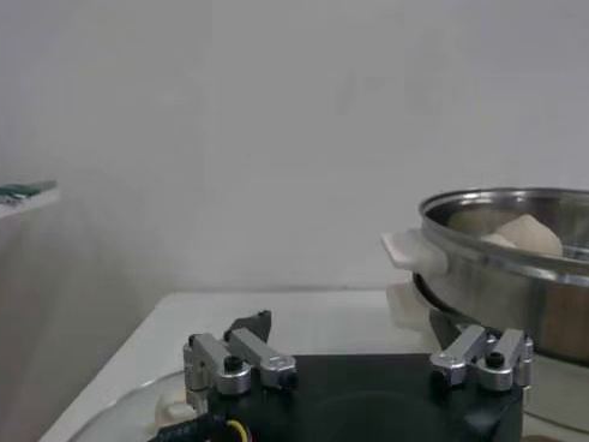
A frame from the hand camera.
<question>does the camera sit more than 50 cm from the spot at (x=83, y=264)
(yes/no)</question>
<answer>yes</answer>
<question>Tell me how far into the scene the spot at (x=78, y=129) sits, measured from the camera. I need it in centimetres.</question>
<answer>roughly 69.8 cm</answer>
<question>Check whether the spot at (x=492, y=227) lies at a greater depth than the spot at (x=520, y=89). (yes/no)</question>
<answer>no</answer>
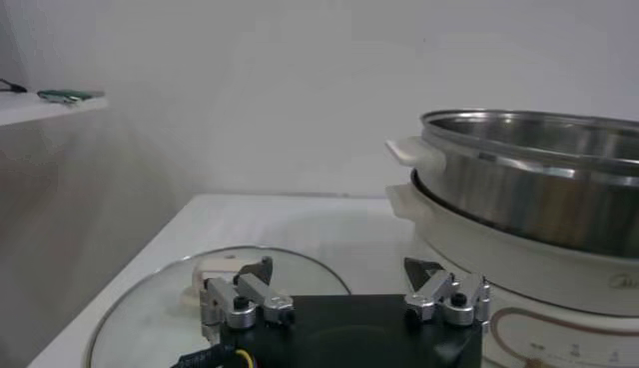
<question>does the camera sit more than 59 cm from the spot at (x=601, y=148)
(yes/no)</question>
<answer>no</answer>
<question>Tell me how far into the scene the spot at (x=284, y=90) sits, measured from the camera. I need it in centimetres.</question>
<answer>roughly 65.8 cm</answer>
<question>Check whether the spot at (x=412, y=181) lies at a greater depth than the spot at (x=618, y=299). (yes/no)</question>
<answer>yes</answer>
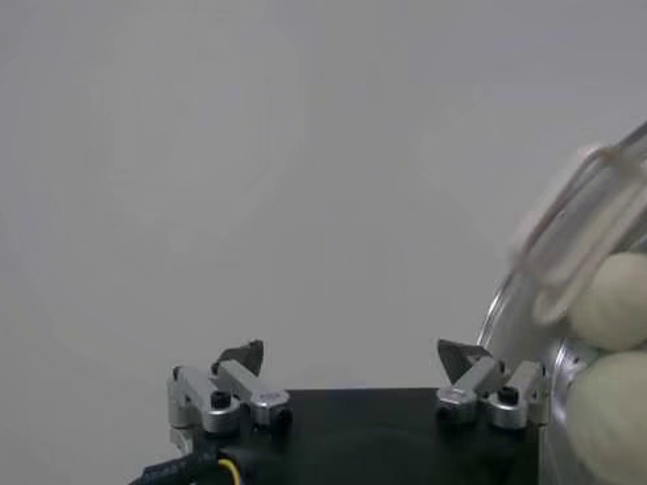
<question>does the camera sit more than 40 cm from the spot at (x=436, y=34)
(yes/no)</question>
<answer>yes</answer>
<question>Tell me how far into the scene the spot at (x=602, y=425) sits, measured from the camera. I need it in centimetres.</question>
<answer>roughly 19.5 cm</answer>
